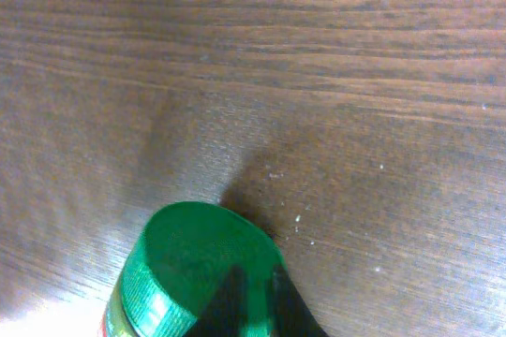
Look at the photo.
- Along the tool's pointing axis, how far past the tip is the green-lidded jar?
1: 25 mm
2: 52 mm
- 1: 25 mm
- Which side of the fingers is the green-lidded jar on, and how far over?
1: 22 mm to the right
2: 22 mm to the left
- 2: 22 mm to the left
